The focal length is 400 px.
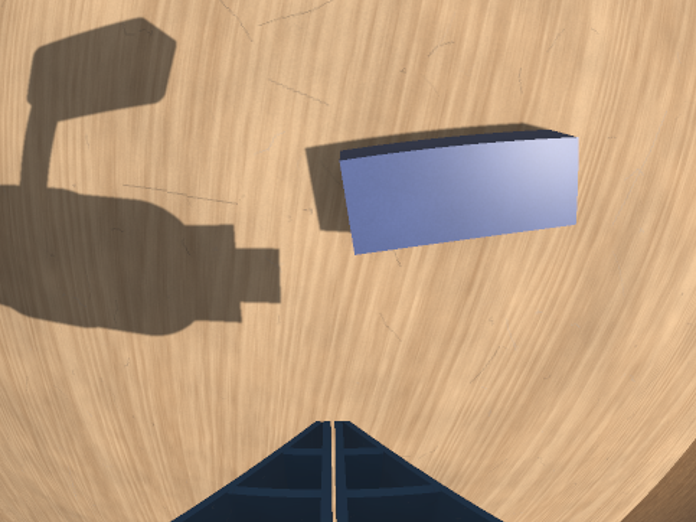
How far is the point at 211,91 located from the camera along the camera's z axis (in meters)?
0.125

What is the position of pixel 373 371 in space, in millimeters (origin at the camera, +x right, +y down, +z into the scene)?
(12, 50, 175)

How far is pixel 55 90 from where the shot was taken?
120 millimetres

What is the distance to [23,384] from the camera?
0.186 metres

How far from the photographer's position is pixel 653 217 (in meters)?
0.144

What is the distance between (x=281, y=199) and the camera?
0.467 feet

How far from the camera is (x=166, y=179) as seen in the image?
0.453ft

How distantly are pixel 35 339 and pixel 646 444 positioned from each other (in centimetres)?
41.1

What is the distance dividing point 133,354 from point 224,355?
0.162 ft

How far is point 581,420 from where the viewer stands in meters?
0.196

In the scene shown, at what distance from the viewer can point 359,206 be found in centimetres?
12.2

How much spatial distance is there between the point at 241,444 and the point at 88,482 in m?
0.161

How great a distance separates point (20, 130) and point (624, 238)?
27.2 centimetres

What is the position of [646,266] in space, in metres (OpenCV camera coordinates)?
(0.144, 0.002, 0.154)

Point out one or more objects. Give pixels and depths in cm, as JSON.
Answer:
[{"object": "block", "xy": [458, 188], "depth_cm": 11.9}]
